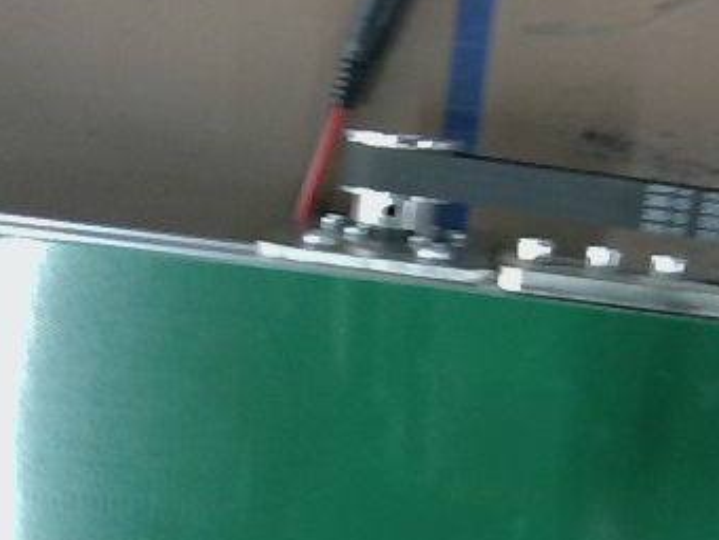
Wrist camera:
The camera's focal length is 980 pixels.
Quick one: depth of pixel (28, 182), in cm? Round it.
It's roughly 27 centimeters from the lens.
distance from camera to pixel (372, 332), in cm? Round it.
Roughly 20 centimeters.
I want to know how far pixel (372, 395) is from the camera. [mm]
199 millimeters or so.
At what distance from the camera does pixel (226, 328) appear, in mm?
Maybe 200 millimeters.
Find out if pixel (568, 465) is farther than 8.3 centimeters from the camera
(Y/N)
Y
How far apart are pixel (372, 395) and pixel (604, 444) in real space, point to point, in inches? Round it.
Just about 2 inches.
